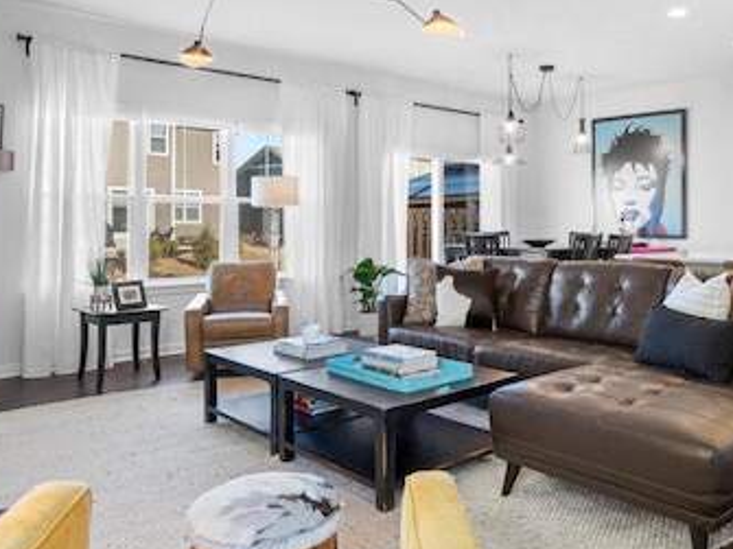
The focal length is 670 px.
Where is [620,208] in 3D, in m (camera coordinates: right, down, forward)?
(2.97, -0.77, 7.42)

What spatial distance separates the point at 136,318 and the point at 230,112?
209 cm

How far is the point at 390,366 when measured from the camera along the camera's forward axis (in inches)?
120

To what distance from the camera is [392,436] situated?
2.71 meters

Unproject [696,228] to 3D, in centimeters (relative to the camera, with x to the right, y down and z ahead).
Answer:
(358, -50, 678)

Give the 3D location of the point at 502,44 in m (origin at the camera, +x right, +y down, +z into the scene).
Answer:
(1.19, -2.01, 5.59)

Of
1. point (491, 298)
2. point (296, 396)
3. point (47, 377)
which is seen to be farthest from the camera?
point (47, 377)

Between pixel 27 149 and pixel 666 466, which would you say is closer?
pixel 666 466

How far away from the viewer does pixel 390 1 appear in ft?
15.0

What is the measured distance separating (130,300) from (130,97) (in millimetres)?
1699

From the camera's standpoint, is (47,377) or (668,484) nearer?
(668,484)

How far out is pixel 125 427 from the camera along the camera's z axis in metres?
3.88

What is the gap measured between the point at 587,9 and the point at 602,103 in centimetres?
315

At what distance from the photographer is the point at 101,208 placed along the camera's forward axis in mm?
5413

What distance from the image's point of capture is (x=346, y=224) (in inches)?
264

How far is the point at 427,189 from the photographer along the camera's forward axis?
7714 mm

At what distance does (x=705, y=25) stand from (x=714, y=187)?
229 centimetres

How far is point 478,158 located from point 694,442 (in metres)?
6.16

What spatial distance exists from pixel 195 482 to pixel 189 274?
3.33 metres

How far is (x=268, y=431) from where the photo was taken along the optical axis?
11.2ft

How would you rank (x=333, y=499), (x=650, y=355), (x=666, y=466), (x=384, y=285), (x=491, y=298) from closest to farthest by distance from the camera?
(x=333, y=499) → (x=666, y=466) → (x=650, y=355) → (x=491, y=298) → (x=384, y=285)

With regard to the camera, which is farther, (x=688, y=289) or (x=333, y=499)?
(x=688, y=289)

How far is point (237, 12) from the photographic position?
5.03 m
